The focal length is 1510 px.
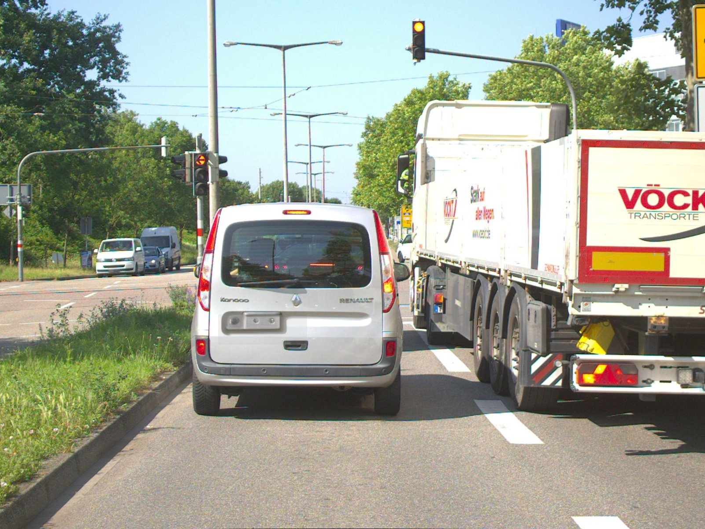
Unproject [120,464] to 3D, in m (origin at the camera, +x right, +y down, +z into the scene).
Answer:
(-1.55, 1.33, 10.09)

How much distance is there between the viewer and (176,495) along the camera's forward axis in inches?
352

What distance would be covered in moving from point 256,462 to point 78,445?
1223 mm

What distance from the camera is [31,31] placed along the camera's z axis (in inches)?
3075

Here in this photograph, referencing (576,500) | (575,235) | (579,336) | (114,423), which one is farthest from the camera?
(579,336)

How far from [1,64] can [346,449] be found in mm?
70486

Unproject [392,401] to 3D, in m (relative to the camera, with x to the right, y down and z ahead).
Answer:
(0.33, 1.13, 12.59)

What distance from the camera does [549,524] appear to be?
7.97 meters

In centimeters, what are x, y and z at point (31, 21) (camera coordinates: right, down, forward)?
(-1657, -1246, 7780)

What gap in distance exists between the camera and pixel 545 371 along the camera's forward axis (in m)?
12.6

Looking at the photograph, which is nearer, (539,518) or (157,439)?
(539,518)

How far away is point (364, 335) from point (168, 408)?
2105mm

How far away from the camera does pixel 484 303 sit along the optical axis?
648 inches

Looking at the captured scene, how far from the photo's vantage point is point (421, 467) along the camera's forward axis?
398 inches

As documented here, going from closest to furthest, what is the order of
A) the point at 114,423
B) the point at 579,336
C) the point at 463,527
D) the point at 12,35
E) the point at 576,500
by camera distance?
1. the point at 463,527
2. the point at 576,500
3. the point at 114,423
4. the point at 579,336
5. the point at 12,35

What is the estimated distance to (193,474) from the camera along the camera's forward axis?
31.4 ft

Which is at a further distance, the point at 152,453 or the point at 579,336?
the point at 579,336

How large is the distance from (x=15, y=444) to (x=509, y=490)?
3.16 meters

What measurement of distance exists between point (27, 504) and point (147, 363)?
21.6ft

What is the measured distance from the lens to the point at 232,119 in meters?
31.8

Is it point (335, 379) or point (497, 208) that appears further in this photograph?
point (497, 208)

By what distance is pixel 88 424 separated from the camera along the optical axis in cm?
1056

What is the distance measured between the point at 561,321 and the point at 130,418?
344 cm
